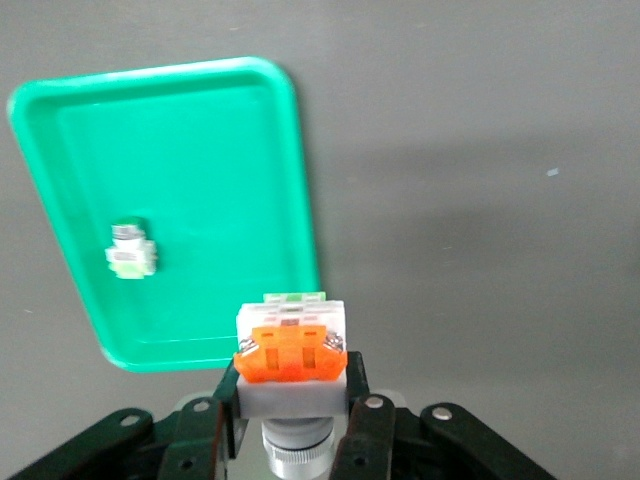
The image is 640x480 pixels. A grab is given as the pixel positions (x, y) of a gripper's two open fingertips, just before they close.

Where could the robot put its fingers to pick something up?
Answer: [[110, 245], [161, 244]]

